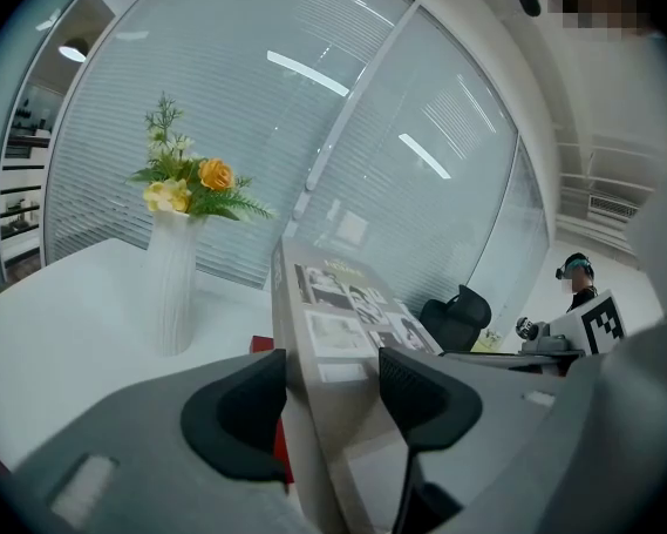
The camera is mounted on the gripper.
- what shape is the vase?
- It's a tall, roughly cylindrical shape with vertical ridges.
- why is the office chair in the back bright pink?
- It isn't pink, it's black.
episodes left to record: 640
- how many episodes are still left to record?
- 640 episodes
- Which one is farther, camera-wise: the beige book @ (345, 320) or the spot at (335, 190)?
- the spot at (335, 190)
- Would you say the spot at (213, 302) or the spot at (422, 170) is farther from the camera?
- the spot at (422, 170)
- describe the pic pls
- A gripper with black fingertips is at a beige book or box with photos on it, on a white table with a vase of flowers, with glass panels and a person in headgear behind.
